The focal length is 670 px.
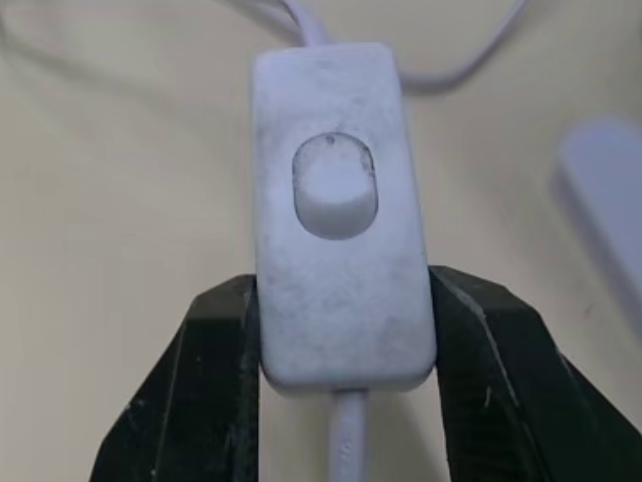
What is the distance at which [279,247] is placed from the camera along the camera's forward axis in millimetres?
92

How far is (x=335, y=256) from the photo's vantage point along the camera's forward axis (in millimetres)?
91

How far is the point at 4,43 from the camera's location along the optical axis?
0.596 feet

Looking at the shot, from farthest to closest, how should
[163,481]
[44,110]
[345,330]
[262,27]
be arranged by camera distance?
[262,27], [44,110], [345,330], [163,481]

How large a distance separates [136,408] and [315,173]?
0.133 ft

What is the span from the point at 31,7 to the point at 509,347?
7.06 inches

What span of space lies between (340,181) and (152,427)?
0.042 metres

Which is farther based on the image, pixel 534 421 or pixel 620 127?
pixel 620 127

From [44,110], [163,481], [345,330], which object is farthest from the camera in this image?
[44,110]

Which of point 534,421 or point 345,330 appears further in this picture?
point 345,330

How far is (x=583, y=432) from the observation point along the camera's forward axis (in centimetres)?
6.6

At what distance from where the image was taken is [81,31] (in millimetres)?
192

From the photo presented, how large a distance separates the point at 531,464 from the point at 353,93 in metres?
0.059

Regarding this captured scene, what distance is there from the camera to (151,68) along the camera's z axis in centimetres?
19.1

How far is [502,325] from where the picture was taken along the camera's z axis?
7.7cm

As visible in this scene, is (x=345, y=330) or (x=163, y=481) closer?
(x=163, y=481)

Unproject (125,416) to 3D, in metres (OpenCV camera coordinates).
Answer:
(-0.020, 0.018, 0.068)

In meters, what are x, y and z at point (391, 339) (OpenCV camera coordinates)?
(0.009, 0.013, 0.089)

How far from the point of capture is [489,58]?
0.237 metres

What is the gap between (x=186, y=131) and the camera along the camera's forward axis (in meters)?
0.180

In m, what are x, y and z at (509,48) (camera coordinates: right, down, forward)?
(0.068, -0.070, 0.245)

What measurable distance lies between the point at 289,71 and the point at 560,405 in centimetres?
6.2

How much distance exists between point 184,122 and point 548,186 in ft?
0.356
